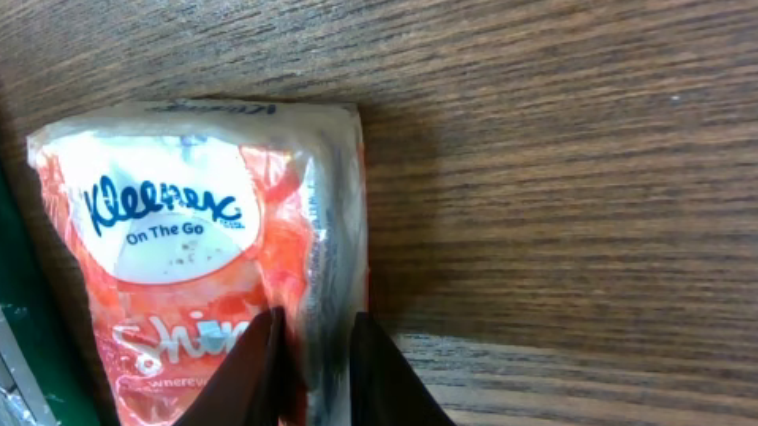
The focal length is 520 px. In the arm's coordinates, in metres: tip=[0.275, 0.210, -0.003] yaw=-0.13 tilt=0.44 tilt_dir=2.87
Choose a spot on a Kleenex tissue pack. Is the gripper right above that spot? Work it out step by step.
Kleenex tissue pack: at (195, 238)
Spot straight below the gripper: (314, 336)
Gap right in the picture: about -0.017 m
Gap up in the picture: about 0.022 m
Picture right, in the arm's axes = (cos(yaw), sin(yaw)) = (cos(-0.13), sin(-0.13)) = (0.992, -0.130)
Picture up, in the arm's axes = (-sin(yaw), cos(yaw)) = (0.130, 0.992)
Move = gap right * picture right + gap up * picture up = -0.017 * (0.992, -0.130) + 0.022 * (0.130, 0.992) = (-0.014, 0.024) m
Target = tip + move = (0.275, 0.210) + (-0.014, 0.024) = (0.261, 0.234) m
Length of the move = sqrt((-0.014)^2 + 0.024^2) = 0.028 m
Lined up (within 0.02 m)? 0.028 >= 0.02, so no
